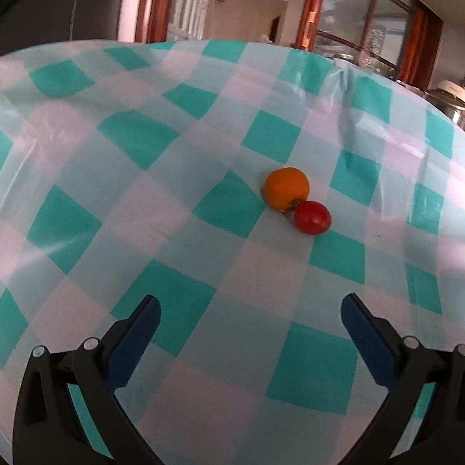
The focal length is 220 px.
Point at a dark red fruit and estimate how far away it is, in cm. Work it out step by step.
Position in the image: (313, 218)
Endpoints: (312, 201), (312, 235)
Size in the image = 235 − 201 = 34 px
Physical size ≈ 3.1 cm
Depth = focal length × physical size ÷ size in the image = 220 × 3.1 ÷ 34 = 20.1 cm
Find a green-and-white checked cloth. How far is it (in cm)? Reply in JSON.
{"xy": [118, 167], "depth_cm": 14.3}
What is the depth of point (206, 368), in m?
0.112
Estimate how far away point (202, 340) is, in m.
0.124
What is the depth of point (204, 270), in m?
0.161
